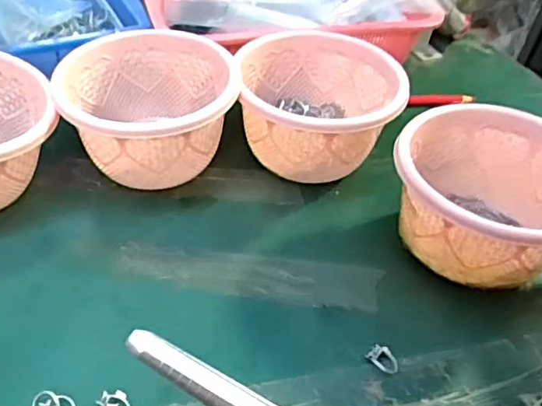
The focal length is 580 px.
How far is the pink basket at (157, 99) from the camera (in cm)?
49.5
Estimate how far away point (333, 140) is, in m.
0.477
